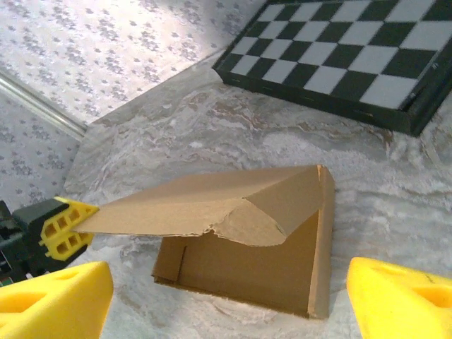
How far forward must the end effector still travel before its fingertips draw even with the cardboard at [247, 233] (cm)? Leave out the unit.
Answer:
6.8
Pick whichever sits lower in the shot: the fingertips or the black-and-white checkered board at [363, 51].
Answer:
the fingertips
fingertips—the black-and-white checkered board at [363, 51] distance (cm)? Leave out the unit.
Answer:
34.4
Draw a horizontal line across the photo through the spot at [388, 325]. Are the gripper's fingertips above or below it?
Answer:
above
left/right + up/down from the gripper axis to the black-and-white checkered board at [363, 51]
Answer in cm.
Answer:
right: 16.7, then up: 6.1
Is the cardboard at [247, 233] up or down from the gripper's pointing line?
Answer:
down
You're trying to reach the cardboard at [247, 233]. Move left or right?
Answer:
right
